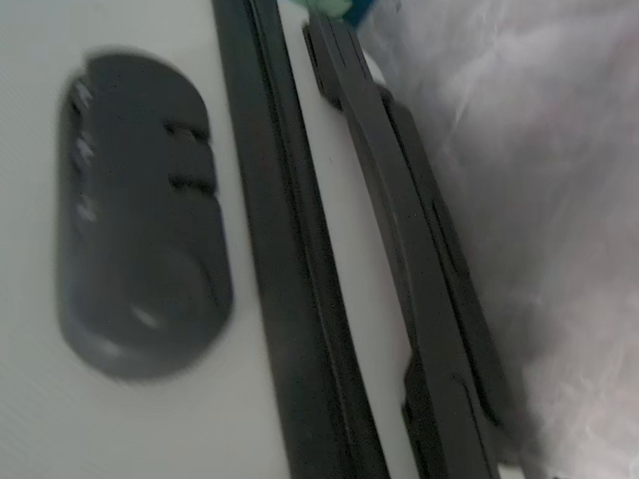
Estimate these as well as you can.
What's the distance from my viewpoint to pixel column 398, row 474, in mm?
122

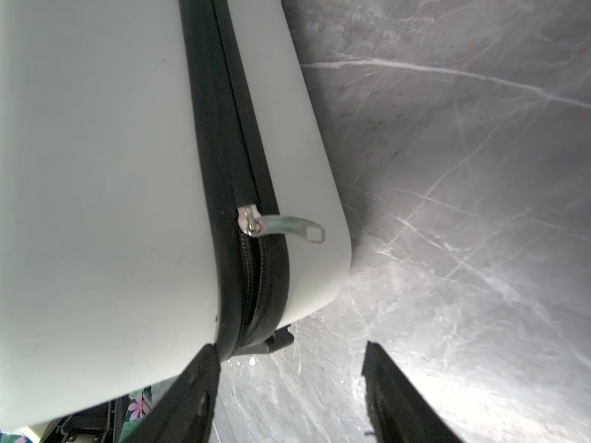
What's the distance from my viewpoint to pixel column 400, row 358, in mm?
186

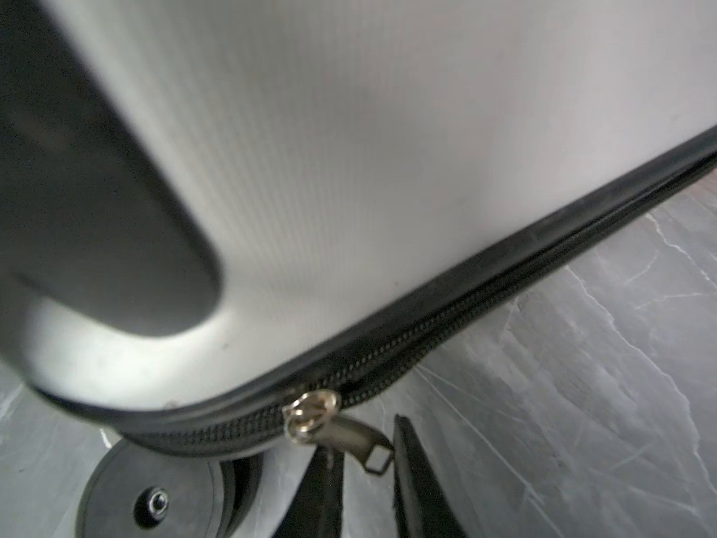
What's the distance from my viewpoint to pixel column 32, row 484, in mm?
170

